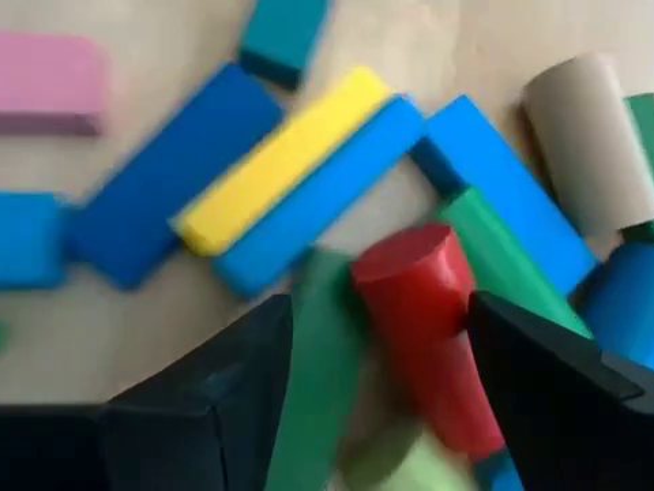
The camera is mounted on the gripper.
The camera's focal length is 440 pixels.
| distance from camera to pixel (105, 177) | 5.4 inches. |
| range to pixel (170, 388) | 2.5 inches. |
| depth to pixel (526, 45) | 7.2 inches. |
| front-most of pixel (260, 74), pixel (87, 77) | Pixel (87, 77). |
